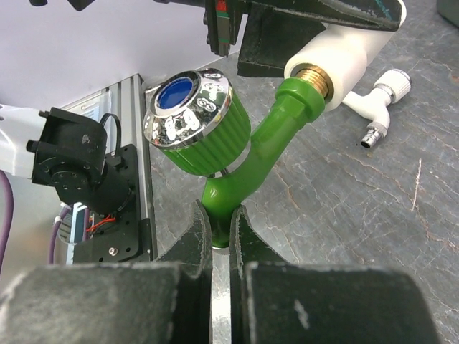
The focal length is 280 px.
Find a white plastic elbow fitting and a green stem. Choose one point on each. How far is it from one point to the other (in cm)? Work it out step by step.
White plastic elbow fitting: at (343, 50), depth ≈ 14.7 cm
Green stem: at (298, 104), depth ≈ 14.5 cm
Gap in the image plane ≈ 3.8 cm
Depth gap = 14.7 - 14.5 = 0.2 cm
Distance = √(gap in the image plane² + depth gap²) = √(3.8² + 0.2²) = 3.8 cm
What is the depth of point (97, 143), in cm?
32.7
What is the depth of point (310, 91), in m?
0.144
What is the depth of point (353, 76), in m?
0.150
